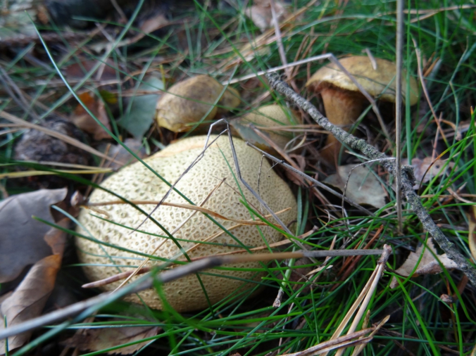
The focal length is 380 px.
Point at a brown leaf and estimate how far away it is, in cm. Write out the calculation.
Pixel: (424, 263)
Opposite edges: (391, 278), (446, 254)
Span in pixels = sqrt((446 - 391)^2 + (278 - 254)^2) = 60 px
True span ≈ 1.8 cm
Depth = focal length * true span / span in pixels = 380 * 1.8 / 60 = 11.4 cm
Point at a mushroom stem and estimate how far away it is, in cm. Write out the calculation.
Pixel: (339, 116)
Opposite edges: (330, 163), (344, 91)
Span in pixels = sqrt((344 - 330)^2 + (163 - 91)^2) = 73 px
True span ≈ 3.2 cm
Depth = focal length * true span / span in pixels = 380 * 3.2 / 73 = 16.7 cm
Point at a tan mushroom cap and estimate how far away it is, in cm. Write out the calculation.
Pixel: (173, 217)
Opposite edges: (80, 255), (285, 183)
Span in pixels = sqrt((285 - 80)^2 + (255 - 183)^2) = 217 px
True span ≈ 7.7 cm
Depth = focal length * true span / span in pixels = 380 * 7.7 / 217 = 13.5 cm
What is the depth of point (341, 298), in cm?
12.9
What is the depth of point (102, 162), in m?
0.181
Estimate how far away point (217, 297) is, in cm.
13.1
